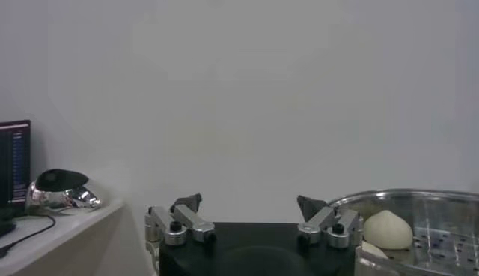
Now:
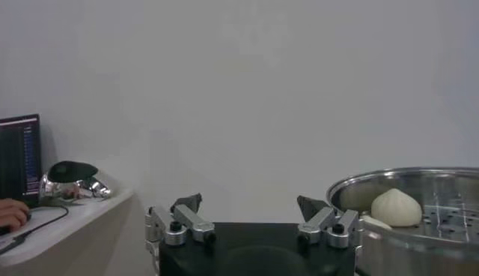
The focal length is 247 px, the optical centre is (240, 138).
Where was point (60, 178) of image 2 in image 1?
[49, 187]
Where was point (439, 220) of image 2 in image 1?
[430, 244]
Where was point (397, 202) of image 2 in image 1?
[388, 224]
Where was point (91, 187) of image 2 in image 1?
[80, 196]
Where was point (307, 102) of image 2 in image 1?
[302, 119]
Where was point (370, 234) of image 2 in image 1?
[361, 259]
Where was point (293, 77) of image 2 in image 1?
[289, 94]
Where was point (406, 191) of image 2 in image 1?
[398, 213]
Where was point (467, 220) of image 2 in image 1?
[457, 244]
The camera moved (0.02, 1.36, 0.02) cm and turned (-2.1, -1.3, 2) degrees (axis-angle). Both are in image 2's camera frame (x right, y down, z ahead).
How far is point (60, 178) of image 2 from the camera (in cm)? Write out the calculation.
Same point in image 1: (49, 187)
Lens distortion: small
Without the rotation = (49, 187) rotated by (2.1, 1.3, -2) degrees = (61, 183)
Parallax in y = 183 − 178 = 5 px, too small to triangulate
Depth ≈ 62.9 cm
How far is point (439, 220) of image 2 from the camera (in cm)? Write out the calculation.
Same point in image 1: (430, 244)
Lens distortion: small
Without the rotation = (430, 244) rotated by (2.1, 1.3, -2) degrees = (440, 228)
Parallax in y = 228 − 220 = 8 px, too small to triangulate
Depth ≈ 41.3 cm
